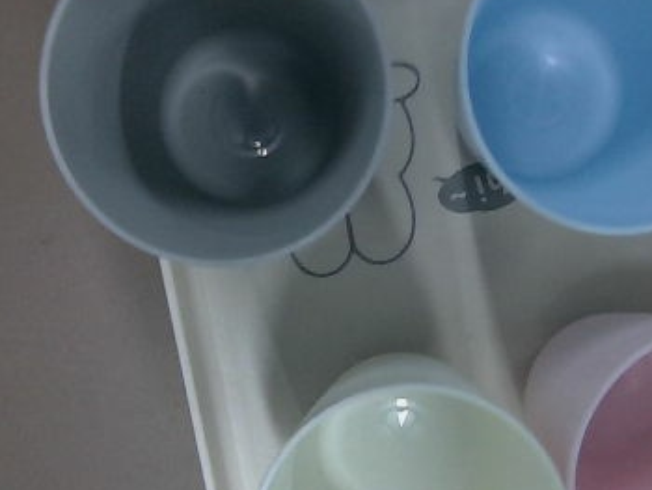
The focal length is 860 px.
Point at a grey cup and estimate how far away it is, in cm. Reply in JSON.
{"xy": [213, 66], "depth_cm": 26.3}
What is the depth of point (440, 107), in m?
0.275
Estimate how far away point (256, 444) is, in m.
0.280
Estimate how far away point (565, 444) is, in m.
0.207
